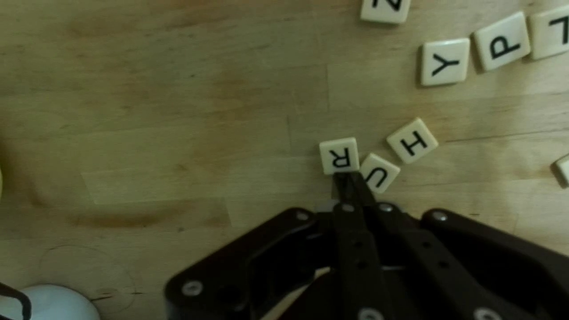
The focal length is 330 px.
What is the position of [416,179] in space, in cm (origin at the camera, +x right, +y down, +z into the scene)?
(7.0, 1.0, 17.6)

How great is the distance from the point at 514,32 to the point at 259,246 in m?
0.135

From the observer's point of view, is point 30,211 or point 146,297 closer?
point 30,211

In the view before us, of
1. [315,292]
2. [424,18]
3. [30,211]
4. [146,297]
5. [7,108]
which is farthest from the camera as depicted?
[146,297]

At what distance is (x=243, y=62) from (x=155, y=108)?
5.2 cm

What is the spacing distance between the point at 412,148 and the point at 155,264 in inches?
7.05

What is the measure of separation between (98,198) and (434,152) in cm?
19.4

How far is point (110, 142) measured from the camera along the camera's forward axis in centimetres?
17.8

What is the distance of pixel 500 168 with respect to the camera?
170 mm

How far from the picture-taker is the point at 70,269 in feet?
0.750

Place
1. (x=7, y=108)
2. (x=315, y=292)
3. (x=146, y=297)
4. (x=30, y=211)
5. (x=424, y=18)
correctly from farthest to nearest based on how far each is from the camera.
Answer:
(x=146, y=297) → (x=30, y=211) → (x=7, y=108) → (x=424, y=18) → (x=315, y=292)

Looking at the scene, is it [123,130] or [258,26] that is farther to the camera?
[123,130]

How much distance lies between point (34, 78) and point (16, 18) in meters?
0.028

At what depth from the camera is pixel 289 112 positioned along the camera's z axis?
0.163 m

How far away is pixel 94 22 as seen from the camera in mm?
149

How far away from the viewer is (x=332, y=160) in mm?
173

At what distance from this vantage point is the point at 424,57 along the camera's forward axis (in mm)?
143

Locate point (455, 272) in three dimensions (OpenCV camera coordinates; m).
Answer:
(0.044, 0.029, 0.085)

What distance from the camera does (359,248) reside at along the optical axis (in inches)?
3.76

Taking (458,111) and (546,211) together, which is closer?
(458,111)

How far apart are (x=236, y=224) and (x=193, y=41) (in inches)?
4.20

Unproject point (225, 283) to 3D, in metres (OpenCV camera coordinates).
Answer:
(-0.016, 0.033, 0.088)

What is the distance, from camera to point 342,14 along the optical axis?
0.461 feet
